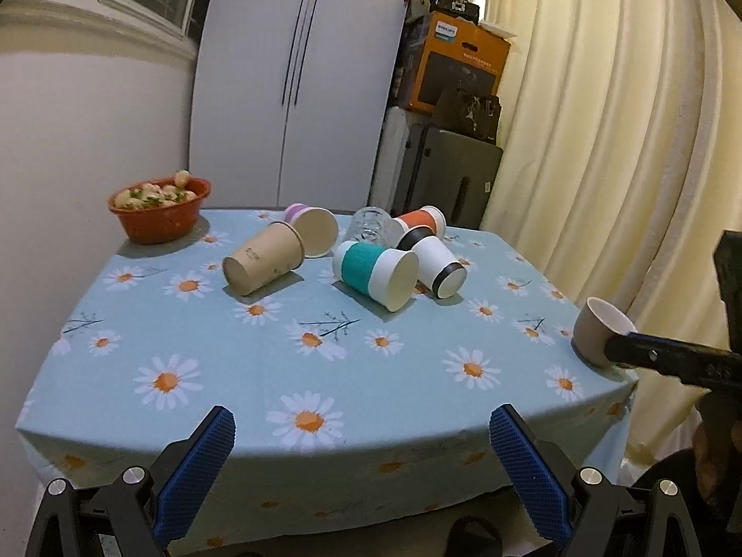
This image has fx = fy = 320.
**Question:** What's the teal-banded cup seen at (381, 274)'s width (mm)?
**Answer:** 61 mm

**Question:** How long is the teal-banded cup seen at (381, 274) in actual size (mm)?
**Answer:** 104 mm

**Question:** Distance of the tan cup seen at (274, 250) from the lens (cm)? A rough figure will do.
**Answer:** 36 cm

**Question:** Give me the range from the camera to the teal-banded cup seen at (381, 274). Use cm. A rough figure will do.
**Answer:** 36 cm

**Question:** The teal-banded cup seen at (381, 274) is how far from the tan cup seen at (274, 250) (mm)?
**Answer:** 128 mm

